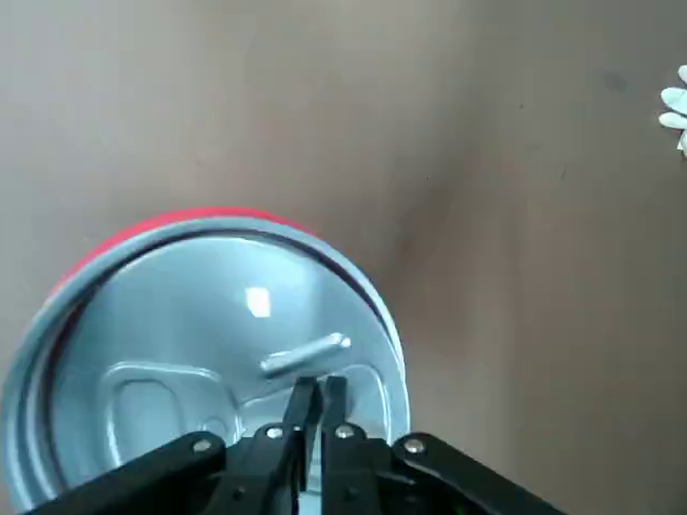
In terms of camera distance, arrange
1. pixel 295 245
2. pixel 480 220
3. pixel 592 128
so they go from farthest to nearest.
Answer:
pixel 592 128 > pixel 480 220 > pixel 295 245

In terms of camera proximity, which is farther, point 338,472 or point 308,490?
point 308,490

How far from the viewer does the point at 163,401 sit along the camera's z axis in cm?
16.9

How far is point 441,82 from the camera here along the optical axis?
44.5cm

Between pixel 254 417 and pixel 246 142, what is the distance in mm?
271

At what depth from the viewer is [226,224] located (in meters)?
0.170

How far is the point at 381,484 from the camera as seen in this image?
0.080 meters

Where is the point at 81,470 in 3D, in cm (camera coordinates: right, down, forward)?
(-10.3, 8.3, 16.2)

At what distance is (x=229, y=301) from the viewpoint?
172 millimetres

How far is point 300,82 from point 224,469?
365 mm

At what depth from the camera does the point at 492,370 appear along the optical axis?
47.6cm

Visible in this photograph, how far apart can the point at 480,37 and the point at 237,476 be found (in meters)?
0.504

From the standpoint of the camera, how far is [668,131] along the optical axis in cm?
56.3

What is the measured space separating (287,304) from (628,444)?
1.973 ft

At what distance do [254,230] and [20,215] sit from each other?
262mm

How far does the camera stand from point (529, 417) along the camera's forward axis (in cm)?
49.7

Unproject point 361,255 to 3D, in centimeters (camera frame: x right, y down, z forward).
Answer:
(1.8, -0.2, 41.9)

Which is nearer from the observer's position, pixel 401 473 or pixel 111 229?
pixel 401 473

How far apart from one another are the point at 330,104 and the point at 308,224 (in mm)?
118

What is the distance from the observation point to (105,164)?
34.1 cm

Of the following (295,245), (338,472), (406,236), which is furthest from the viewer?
(406,236)

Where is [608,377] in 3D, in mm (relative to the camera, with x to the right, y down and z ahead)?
(346, 156, 539)

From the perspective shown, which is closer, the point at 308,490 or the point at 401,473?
the point at 401,473
